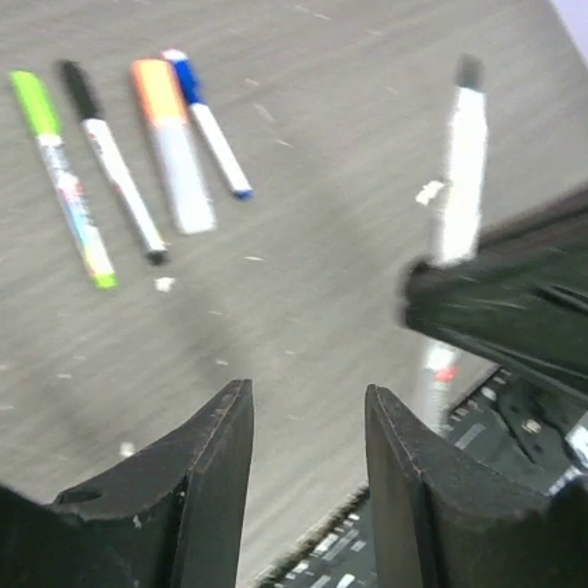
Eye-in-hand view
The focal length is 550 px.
Pushing the green cap at (32,98) from its left side in the image, would it travel toward the middle or the edge of the photo?
the middle
Is there more horizontal room between the green cap at (32,98) and the right edge of the photo than between it and the left edge?
yes
